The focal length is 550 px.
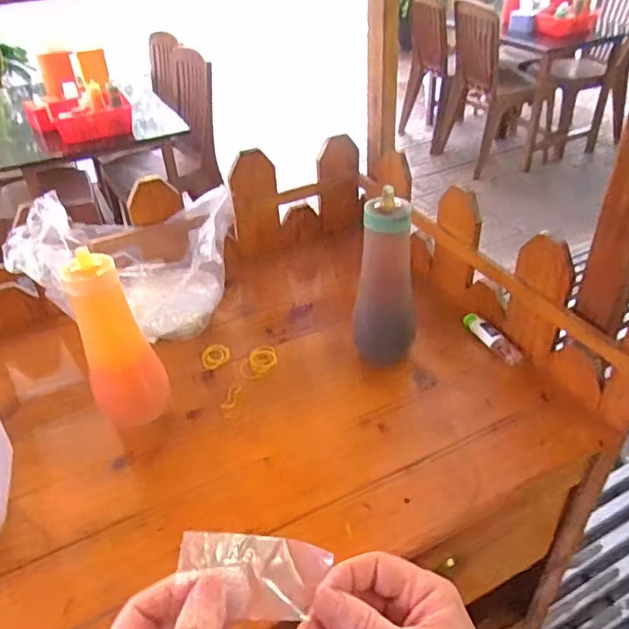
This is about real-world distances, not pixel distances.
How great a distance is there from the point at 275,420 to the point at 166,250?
0.936 feet

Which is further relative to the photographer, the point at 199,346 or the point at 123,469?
the point at 199,346

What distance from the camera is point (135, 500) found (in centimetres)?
48.2

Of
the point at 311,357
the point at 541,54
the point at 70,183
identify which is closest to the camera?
the point at 311,357

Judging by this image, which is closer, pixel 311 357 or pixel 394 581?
pixel 394 581

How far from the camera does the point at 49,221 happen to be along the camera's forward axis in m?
0.538

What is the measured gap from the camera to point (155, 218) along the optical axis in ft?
2.213

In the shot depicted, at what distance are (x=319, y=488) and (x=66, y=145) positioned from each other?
1867 mm

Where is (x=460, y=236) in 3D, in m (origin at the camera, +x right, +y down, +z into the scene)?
(0.163, -0.087, 0.617)

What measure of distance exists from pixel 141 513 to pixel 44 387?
21.3 cm

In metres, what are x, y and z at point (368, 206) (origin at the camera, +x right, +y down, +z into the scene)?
(0.050, -0.100, 0.513)

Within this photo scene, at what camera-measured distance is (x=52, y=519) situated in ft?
1.546

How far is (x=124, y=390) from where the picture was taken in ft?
1.653

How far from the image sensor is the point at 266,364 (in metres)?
0.601

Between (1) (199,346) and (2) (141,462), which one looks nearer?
(2) (141,462)

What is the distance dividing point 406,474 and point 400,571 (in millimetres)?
144

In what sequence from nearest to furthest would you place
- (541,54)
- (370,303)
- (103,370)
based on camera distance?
(103,370) → (370,303) → (541,54)

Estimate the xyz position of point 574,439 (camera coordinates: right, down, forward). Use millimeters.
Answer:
(236, 114, 502)

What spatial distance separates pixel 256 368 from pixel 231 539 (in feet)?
0.896

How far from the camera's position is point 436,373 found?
1.908 feet

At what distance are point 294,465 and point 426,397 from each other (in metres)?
0.153

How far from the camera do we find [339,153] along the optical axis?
746 mm

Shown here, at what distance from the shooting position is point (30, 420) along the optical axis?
1.824 ft
